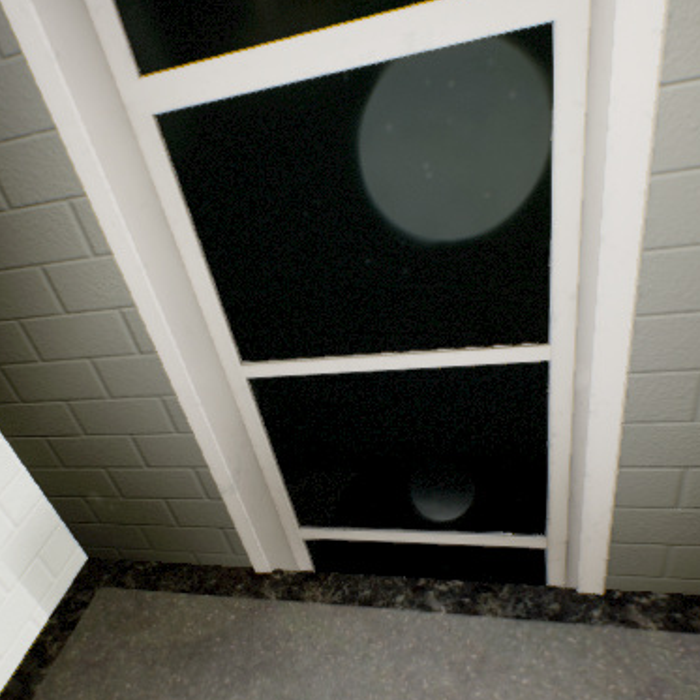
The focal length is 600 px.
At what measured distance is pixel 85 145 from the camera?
1.56 metres

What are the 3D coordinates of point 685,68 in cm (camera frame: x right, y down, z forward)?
(62, -51, 128)

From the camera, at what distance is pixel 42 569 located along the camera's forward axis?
7.84 feet

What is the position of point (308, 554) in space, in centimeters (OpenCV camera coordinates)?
(-19, 93, 259)

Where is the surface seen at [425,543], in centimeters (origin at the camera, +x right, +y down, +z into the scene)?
(30, 81, 241)

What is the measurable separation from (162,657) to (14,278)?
4.81 feet

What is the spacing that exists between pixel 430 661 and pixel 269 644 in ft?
1.97

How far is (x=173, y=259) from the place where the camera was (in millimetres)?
1852

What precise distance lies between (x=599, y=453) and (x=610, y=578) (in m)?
0.60

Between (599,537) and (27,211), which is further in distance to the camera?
(599,537)

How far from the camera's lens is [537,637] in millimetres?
1962

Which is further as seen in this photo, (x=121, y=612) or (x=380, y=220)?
(x=121, y=612)

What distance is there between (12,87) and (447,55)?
3.46 feet

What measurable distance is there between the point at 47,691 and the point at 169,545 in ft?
2.37

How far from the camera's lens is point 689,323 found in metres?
1.53

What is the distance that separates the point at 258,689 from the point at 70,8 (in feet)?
6.79

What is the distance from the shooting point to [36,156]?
163 cm

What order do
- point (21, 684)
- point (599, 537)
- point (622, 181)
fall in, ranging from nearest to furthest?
point (622, 181)
point (599, 537)
point (21, 684)

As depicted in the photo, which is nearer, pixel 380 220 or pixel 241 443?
pixel 380 220

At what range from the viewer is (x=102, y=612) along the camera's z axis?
236 cm

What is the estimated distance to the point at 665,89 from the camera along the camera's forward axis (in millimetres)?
1304

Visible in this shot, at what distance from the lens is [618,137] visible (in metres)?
1.34

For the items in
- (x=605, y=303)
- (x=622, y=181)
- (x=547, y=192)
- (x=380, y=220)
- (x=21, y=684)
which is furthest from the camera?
(x=21, y=684)
